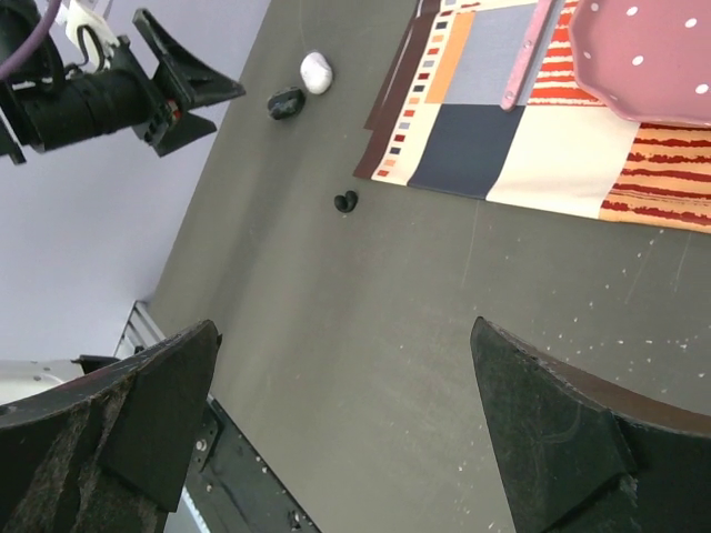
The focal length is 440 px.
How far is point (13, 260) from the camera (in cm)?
68.0
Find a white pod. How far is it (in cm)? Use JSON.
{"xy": [317, 72], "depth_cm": 56.0}
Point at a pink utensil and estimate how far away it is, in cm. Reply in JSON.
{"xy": [531, 50], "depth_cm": 36.9}
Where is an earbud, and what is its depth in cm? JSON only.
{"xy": [347, 201], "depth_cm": 48.4}
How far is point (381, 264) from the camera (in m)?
0.435
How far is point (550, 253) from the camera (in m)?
0.324
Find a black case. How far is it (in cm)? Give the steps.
Pixel: (286, 102)
Edge pixels: (267, 110), (305, 96)
Span in pixels = √((305 - 267)² + (110 - 96)²) = 40 px
Physical span ≈ 5.9 cm
Depth = focal length × physical span / span in pixels = 440 × 5.9 / 40 = 64.9 cm
